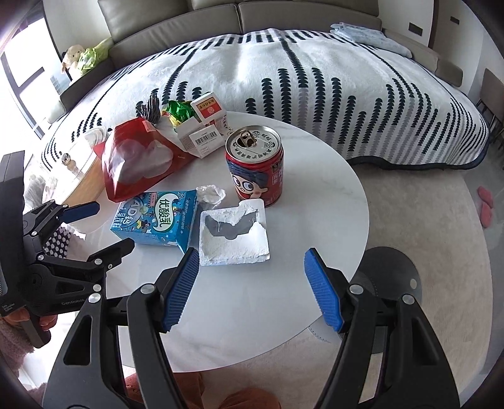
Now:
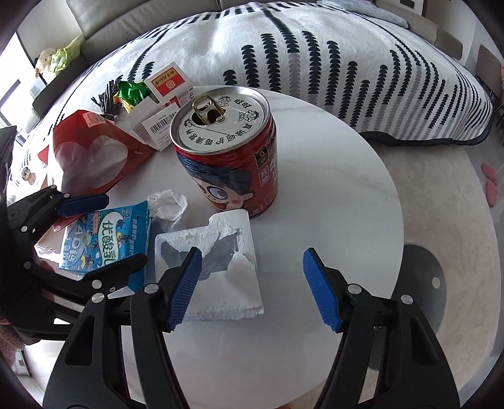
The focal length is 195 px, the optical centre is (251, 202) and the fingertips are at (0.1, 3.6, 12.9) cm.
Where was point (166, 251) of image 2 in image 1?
[208, 221]
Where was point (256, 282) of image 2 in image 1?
[266, 239]
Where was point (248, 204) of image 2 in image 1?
[264, 195]
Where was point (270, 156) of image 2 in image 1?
[279, 167]
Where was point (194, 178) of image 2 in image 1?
[234, 175]
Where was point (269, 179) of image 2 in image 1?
[277, 181]
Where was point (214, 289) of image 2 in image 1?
[239, 244]
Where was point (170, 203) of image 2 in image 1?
[212, 194]
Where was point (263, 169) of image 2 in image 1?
[275, 174]
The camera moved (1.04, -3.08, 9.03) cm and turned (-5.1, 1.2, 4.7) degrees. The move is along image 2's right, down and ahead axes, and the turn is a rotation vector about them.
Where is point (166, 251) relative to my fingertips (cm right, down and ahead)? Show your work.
In image 1: (208, 221)
Lens distortion: too large to triangulate
Depth ≈ 13.4 cm
Right of the camera ≈ -6.5 cm
Down from the camera ≈ 3.7 cm
Offset = (right, down, depth) - fingertips = (-6.5, 3.7, 13.4) - (0.1, 3.6, 12.9) = (-6.6, 0.1, 0.5) cm
Between the fingers? no
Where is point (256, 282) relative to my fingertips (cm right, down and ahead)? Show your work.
In image 1: (266, 239)
Lens distortion: small
Corrected for the turn = (266, 239) rotated by (5.1, -1.2, -4.7) degrees = (264, 220)
Shift in y = 220 - 282 = -62 px
Pixels from centre = 220 - 202 = 18 px
Depth = (focal length · move down - pixels from centre · move ahead) / shift = (195 · (-3.08) - 18 · 9.03) / (-62) = (-600.6 - 162.54) / (-62) = -763.14 / (-62) = 12.3 cm
Right of the camera ≈ 0.3 cm
Down from the camera ≈ 5.4 cm
Offset = (right, down, depth) - fingertips = (0.3, 5.4, 12.3) - (0.1, 3.6, 12.9) = (0.2, 1.8, -0.6) cm
Between the fingers? maybe
